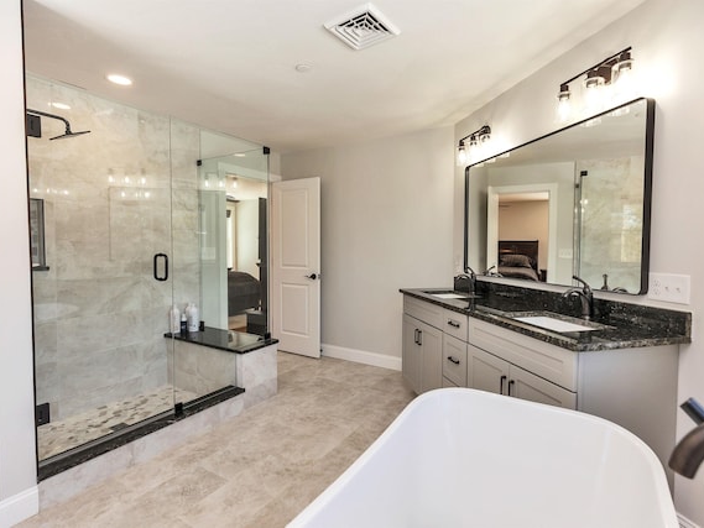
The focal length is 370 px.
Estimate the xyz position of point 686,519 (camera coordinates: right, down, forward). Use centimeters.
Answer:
(141, 108, 151)

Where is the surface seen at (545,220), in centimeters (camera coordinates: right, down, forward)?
(126, -28, 235)

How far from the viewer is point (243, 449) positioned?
2295 millimetres

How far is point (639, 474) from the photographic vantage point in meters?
1.11

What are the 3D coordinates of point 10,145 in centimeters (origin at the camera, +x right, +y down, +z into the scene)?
(-149, -52, 166)

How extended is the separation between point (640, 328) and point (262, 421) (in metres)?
2.36

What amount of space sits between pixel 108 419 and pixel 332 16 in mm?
2974

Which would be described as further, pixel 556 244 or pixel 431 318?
pixel 431 318

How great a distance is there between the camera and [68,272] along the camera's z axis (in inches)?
106

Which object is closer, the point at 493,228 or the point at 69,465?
the point at 69,465

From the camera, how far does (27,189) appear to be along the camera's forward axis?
174 cm

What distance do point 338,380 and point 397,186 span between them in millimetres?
1989

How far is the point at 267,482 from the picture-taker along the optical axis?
1.97 m

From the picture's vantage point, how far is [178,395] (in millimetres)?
2810

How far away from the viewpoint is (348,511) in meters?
1.07

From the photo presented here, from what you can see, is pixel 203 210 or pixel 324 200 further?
pixel 324 200

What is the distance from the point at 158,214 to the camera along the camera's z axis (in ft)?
10.4

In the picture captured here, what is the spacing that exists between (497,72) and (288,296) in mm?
3026

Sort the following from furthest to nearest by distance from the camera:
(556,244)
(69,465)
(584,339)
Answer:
(556,244)
(69,465)
(584,339)

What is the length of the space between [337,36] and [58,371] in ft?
9.50

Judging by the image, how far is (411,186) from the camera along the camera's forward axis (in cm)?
363

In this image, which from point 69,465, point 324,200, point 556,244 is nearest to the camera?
point 69,465

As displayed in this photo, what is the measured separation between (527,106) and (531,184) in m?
0.53
